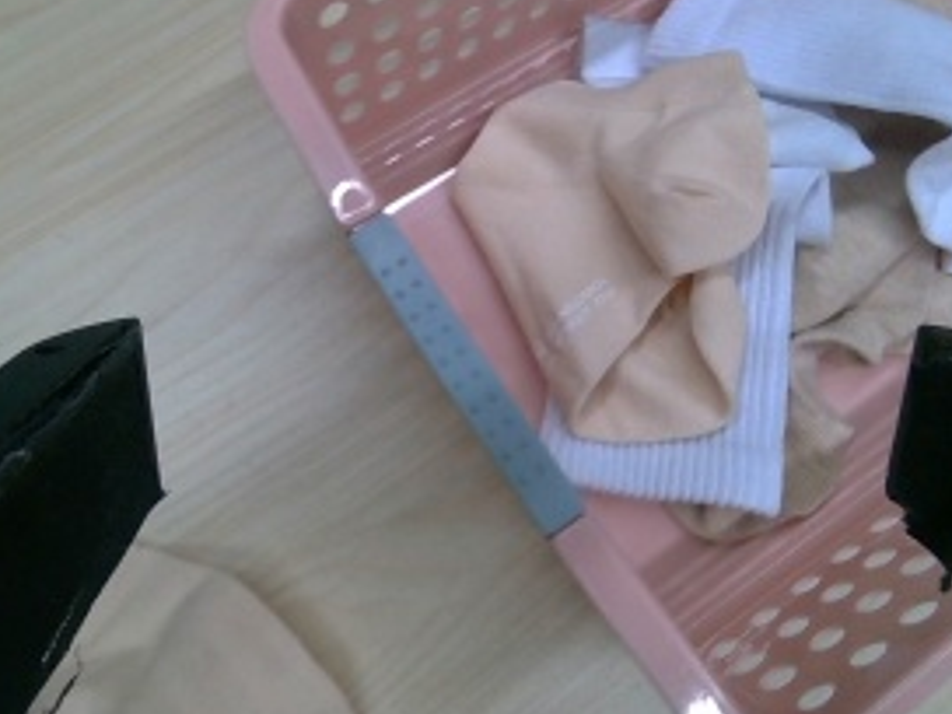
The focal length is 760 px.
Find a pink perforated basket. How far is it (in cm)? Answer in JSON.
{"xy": [792, 628], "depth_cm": 19.7}
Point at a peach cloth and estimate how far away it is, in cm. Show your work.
Location: (614, 176)
Endpoints: (597, 89), (658, 437)
Size in the image = √((658 - 597)² + (437 - 89)²) = 353 px
True size ≈ 11.3 cm
Depth = focal length × true size / size in the image = 760 × 11.3 / 353 = 24.3 cm
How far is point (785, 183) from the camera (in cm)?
22.2
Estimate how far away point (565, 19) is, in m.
0.27
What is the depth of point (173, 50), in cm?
27.8
